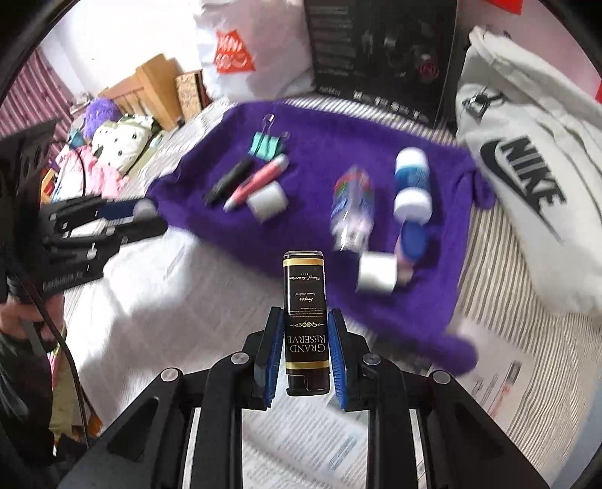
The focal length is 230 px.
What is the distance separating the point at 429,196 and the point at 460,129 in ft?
0.536

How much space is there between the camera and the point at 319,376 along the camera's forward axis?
106mm

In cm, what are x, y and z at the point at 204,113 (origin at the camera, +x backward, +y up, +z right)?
(-37.7, 29.2, -20.9)

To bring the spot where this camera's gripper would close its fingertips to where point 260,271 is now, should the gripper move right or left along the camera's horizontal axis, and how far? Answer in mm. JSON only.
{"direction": "left", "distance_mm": 43}

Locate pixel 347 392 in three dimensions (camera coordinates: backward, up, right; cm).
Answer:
(-6.6, -4.5, 1.4)

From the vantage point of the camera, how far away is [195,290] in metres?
0.216

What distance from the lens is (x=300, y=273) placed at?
12.3 centimetres

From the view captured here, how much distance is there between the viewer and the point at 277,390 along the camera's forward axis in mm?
167

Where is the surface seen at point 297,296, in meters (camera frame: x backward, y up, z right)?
(-0.118, -0.021, -0.005)

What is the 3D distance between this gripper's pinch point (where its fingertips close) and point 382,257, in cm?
8.0

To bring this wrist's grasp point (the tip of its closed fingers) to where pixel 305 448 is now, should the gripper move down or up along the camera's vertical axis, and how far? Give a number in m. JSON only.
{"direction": "down", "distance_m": 0.120}

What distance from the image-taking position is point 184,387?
6.4 cm

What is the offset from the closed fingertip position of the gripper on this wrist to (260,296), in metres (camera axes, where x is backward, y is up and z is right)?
(-0.076, 0.000, -0.043)

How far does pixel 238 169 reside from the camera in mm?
257

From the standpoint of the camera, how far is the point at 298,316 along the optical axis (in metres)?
0.114

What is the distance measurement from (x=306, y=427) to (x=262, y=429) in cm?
3.7

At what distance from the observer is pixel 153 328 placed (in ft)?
0.648

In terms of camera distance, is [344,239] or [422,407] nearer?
[422,407]

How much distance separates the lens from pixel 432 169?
0.222 m

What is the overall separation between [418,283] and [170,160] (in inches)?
15.99

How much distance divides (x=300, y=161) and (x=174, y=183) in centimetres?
16.0

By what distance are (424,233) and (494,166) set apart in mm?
147

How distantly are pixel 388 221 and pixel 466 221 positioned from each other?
0.255ft

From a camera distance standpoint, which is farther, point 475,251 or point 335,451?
point 475,251

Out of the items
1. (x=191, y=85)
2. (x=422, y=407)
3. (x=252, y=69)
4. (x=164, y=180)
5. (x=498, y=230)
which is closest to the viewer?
(x=422, y=407)

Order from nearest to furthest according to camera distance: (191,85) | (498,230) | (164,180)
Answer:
(498,230) < (164,180) < (191,85)

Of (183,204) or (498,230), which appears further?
(183,204)
